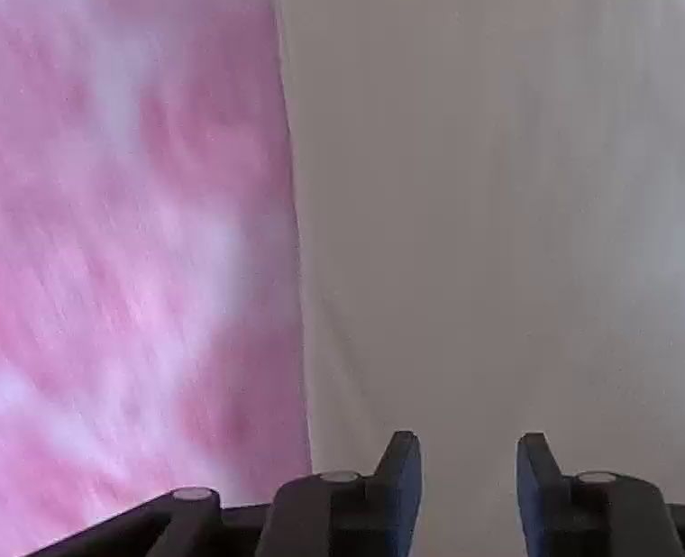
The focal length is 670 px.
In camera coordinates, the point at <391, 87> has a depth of 291 millimetres.
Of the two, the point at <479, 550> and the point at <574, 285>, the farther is the point at <574, 285>.
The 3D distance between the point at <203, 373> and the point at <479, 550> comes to 115 millimetres.
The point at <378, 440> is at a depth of 231 millimetres.
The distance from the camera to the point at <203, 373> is 238 millimetres.
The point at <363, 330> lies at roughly 247 millimetres from the camera.
